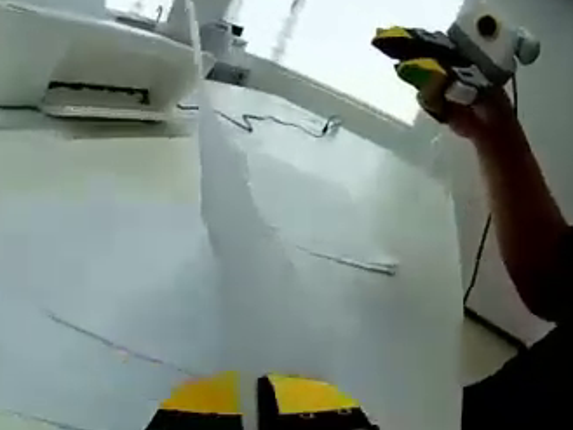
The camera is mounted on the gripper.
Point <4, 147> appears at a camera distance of 12.2 inches.
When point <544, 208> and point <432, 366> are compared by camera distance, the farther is point <544, 208>.
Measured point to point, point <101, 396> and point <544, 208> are 18.0 inches apart.
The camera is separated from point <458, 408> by 10.1 inches.
